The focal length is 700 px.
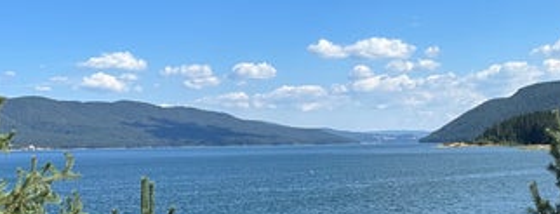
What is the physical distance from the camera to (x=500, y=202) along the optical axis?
235 feet

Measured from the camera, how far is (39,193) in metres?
12.1

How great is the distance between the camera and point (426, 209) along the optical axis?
69540 mm

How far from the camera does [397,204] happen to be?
252 feet

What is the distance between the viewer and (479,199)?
7646 centimetres

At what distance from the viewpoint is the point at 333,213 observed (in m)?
69.9

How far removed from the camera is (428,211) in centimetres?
6774

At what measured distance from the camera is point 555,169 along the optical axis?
1180 centimetres

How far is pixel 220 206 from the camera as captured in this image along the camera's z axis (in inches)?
3140
